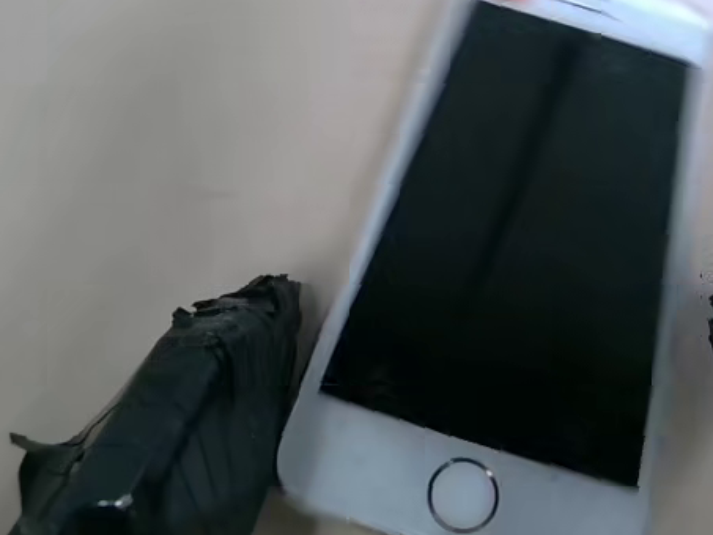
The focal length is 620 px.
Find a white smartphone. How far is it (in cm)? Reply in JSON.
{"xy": [476, 413], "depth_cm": 9.0}
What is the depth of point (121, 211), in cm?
10.5
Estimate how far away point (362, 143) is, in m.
0.116
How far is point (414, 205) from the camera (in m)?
0.104
